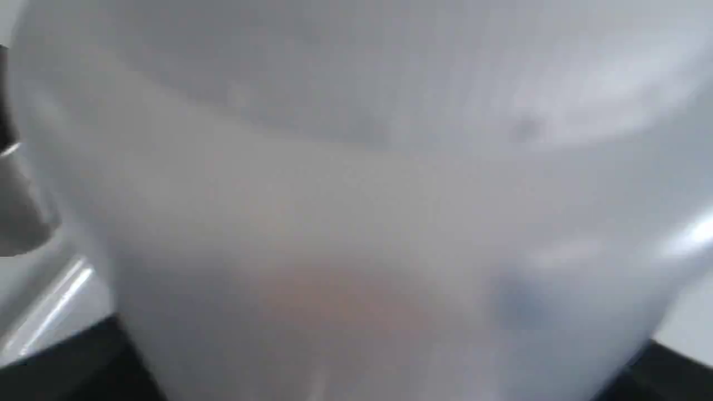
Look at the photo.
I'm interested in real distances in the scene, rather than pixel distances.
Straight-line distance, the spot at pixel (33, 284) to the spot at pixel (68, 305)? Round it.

around 3 centimetres

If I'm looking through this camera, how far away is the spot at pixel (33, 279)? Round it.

around 33 centimetres

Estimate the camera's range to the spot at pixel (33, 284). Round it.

around 33 centimetres

